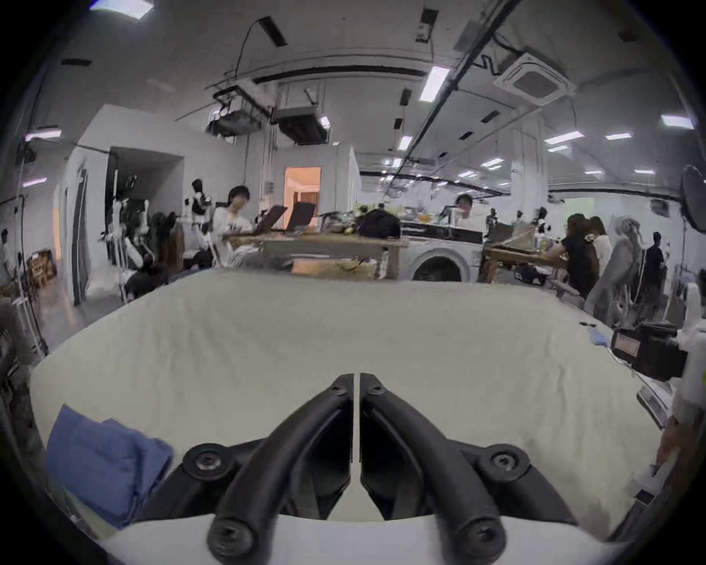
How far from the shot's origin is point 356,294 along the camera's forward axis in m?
0.765

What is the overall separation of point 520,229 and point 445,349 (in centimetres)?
143.2

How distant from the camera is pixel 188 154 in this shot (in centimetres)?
301.8

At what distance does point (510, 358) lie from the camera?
37.4 centimetres

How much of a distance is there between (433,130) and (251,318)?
934.1 cm

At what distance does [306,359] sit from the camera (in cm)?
38.0

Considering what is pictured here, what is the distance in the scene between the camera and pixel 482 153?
19.774ft

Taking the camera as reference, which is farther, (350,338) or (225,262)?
(225,262)

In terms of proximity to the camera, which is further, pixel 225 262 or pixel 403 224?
pixel 225 262

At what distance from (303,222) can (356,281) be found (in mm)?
798

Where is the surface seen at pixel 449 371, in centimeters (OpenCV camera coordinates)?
(18.7, 17.1, 35.5)

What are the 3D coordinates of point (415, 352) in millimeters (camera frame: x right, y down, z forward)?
(133, 148, 419)

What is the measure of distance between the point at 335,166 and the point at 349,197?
1.058m

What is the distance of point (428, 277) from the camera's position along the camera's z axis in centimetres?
133.5

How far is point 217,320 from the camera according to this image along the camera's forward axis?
1.557ft

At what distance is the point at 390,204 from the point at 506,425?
26.168 feet

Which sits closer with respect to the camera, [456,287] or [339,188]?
[456,287]

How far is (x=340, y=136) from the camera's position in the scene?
6591 millimetres

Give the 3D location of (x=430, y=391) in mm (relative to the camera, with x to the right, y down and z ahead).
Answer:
(130, 183, 310)

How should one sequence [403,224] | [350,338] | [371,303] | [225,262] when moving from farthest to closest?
[225,262]
[403,224]
[371,303]
[350,338]

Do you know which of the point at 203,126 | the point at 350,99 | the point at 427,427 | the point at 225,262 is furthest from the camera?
the point at 350,99

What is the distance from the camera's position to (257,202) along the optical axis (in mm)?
5194

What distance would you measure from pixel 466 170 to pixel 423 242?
8248 mm
